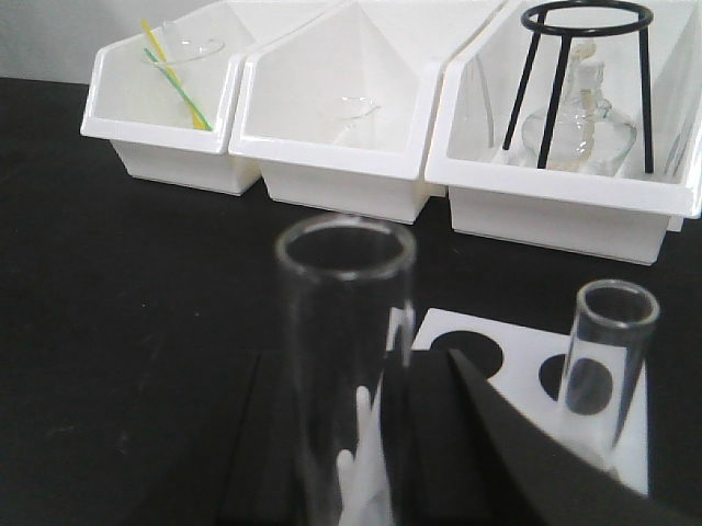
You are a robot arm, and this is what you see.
How far is point (235, 197) beyond point (529, 351) as seen from the camera? Use a full sentence. Seen from the camera, point (235, 197) lies further off than point (529, 351) by about 29.5 cm.
Tell me whether point (618, 296) is closer to the camera than point (156, 265). (Y/N) Y
Measure the straight-line distance from point (235, 197) to point (156, 265). Use a full sentence. Point (235, 197) and point (156, 265) are 10.0 cm apart.
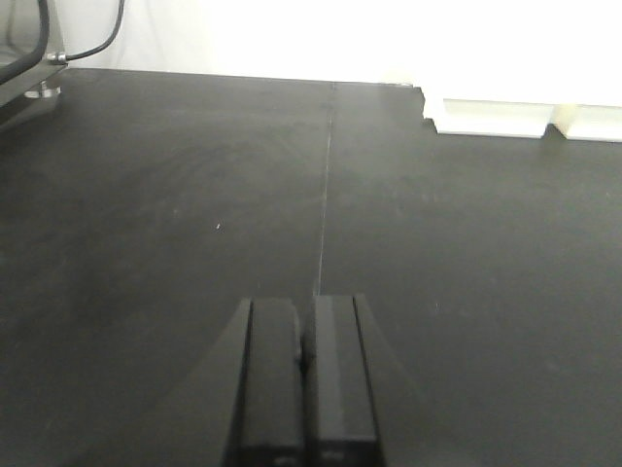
How far is point (534, 400) beyond point (353, 415) as seen from the camera? Use a full sentence. Seen from the camera, point (534, 400) lies further off than point (353, 415) by about 20.7 cm.
Tell me whether point (34, 24) is closer to the camera than point (388, 197). (Y/N) N
Measure the straight-line distance from point (353, 415) to point (34, 24). Use a full sentence. Point (353, 415) and point (34, 24) are 73.5 cm apart.
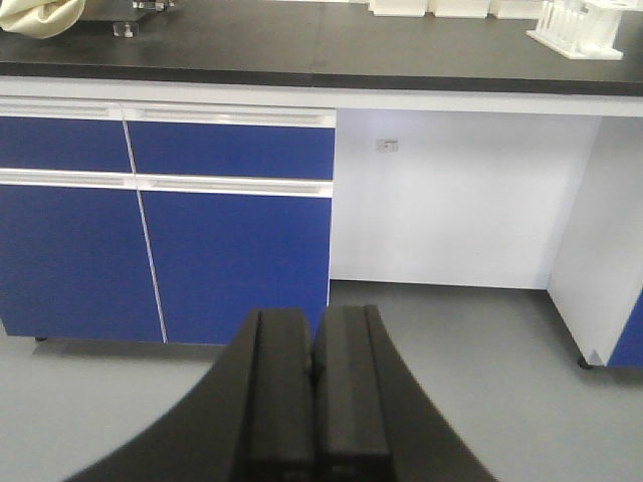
How far is point (459, 233) beyond point (222, 35) as seen from the camera? Use a full sentence. Seen from the camera, point (459, 233) lies further off than point (222, 35) by about 36.5 cm.
Tell me whether point (311, 226) is closer to the camera than point (220, 366). (Y/N) N
Measure the straight-line distance from point (582, 243) to point (311, 226). Use a full sentence. Point (582, 243) and point (311, 226) are 74.6 cm apart.
